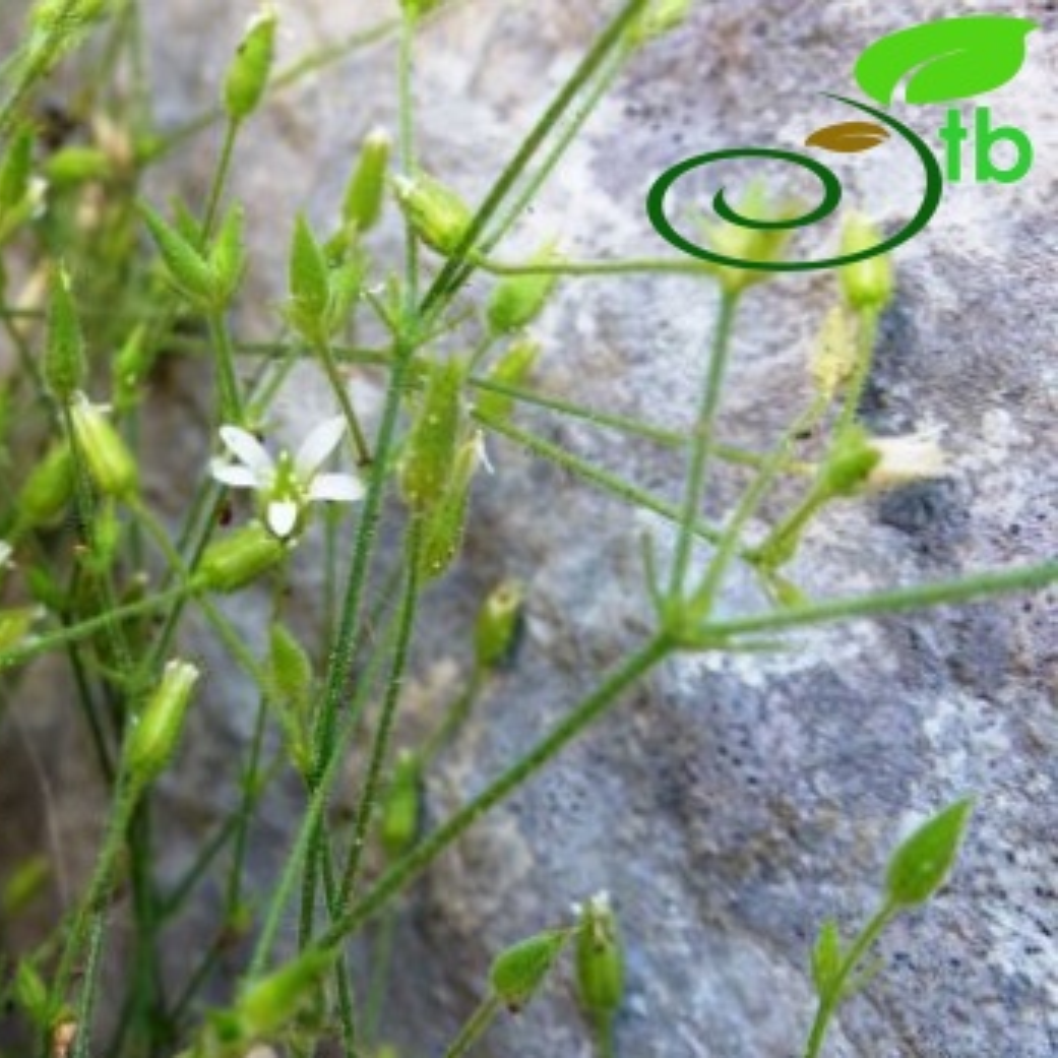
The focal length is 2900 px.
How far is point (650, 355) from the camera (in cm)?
11.5
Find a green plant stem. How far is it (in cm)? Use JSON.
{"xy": [385, 718], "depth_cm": 9.7}
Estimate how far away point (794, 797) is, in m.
0.11
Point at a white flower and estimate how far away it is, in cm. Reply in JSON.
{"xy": [288, 474], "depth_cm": 10.2}
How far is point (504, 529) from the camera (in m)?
0.12
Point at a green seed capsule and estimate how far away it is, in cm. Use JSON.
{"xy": [434, 437], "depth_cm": 9.5}
